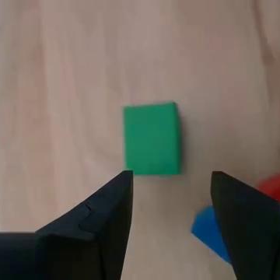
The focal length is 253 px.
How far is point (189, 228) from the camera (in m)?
0.145
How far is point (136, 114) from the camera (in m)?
0.136
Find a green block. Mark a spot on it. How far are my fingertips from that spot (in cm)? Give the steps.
Where the fingertips would meet: at (172, 186), depth ≈ 11.0 cm
Green block: at (151, 138), depth ≈ 13.3 cm
Ahead = object depth − fingertip depth = 13.3 − 11.0 = 2.3 cm
Right of the fingertips ≈ -0.9 cm
Down from the fingertips ≈ -2.1 cm
Total distance = √(ahead² + right² + down²) = √(2.3² + (-0.9)² + (-2.1)²) = 3.2 cm
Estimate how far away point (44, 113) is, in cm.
17.3
